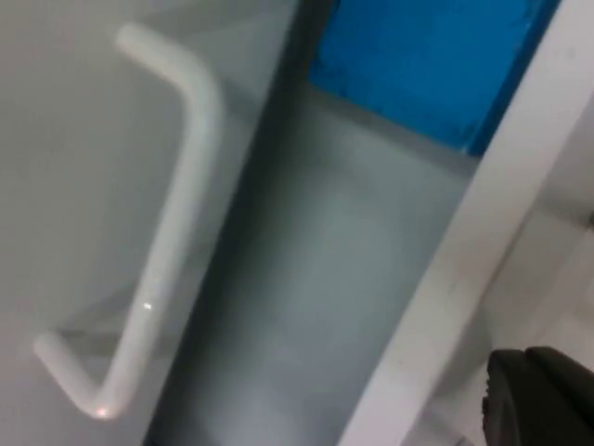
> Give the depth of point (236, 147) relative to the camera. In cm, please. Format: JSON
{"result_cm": 14.3}
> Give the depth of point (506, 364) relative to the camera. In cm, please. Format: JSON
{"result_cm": 10.9}
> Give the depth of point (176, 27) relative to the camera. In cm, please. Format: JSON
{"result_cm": 11.4}
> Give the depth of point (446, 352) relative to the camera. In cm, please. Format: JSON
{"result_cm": 10.2}
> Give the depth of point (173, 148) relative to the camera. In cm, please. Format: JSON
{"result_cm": 12.7}
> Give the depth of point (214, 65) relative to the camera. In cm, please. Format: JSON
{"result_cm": 12.5}
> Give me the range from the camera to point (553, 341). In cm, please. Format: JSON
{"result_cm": 17.3}
